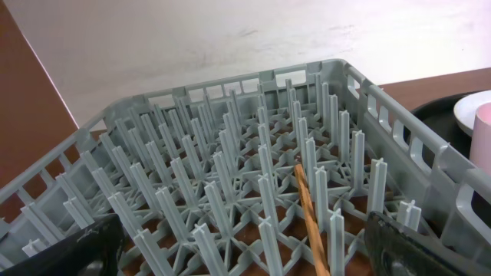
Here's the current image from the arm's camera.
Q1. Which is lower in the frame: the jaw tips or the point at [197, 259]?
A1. The point at [197, 259].

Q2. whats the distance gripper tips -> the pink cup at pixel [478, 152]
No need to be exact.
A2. About 12 in.

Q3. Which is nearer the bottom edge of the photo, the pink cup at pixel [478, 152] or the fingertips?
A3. The fingertips.

